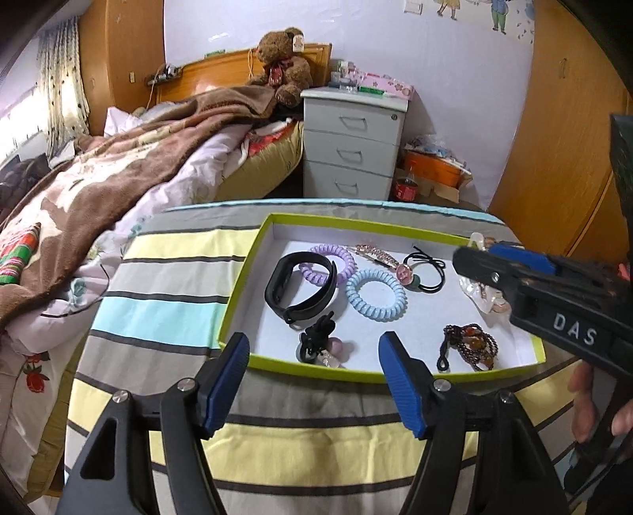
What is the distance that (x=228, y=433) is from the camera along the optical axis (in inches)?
5.22

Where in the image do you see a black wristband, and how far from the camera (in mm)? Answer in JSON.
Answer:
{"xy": [301, 287], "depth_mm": 218}

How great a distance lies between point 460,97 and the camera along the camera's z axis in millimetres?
822

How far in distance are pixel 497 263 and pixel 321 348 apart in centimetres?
12.5

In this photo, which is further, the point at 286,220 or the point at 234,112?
the point at 234,112

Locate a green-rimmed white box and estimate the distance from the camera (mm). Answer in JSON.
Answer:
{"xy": [245, 273], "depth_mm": 195}

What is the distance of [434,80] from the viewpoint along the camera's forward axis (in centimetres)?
82.0

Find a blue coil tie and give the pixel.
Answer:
(376,295)

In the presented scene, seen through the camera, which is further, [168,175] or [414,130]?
[414,130]

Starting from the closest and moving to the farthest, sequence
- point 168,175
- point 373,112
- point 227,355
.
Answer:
point 227,355
point 168,175
point 373,112

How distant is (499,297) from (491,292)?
0.011 metres

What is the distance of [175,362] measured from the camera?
16.4cm

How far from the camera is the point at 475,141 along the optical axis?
947mm

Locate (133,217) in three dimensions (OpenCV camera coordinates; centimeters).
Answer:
(-36.3, -11.1, 38.6)

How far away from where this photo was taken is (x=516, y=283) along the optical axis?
8.2 centimetres

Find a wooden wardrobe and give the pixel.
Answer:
(554, 159)

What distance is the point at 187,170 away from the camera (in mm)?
495

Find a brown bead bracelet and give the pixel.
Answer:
[471,347]

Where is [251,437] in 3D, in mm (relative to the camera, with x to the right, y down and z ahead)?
(-42, 111, 133)

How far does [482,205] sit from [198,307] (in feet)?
5.073

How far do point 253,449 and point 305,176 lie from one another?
1041 mm

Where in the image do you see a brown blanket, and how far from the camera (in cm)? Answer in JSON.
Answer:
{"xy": [119, 170], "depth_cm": 57.6}

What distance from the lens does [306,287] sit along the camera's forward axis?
0.715 feet
